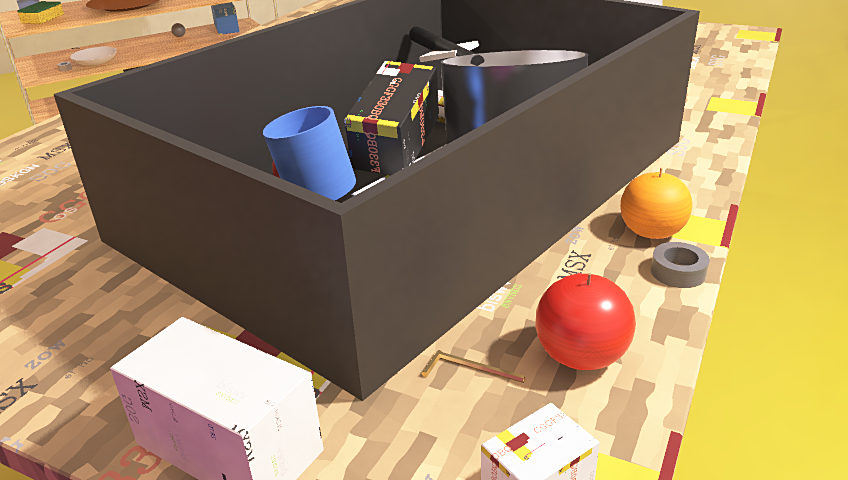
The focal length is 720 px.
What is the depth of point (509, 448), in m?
0.459
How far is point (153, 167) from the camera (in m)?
0.632
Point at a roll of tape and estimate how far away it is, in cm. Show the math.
Pixel: (680, 257)
Opposite edges: (652, 259), (707, 270)
Apparent size = sqrt((707 - 652)^2 + (270 - 259)^2) = 56 px
Physical size: about 5.0 cm
Distance from the camera = focal length * physical size / apparent size = 720 * 5.0 / 56 = 64.3 cm
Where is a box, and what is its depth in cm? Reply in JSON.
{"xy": [392, 118], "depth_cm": 76.7}
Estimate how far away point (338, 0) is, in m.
1.669
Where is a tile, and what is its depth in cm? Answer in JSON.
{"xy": [447, 53], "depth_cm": 94.1}
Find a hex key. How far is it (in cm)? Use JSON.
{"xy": [472, 365], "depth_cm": 59.6}
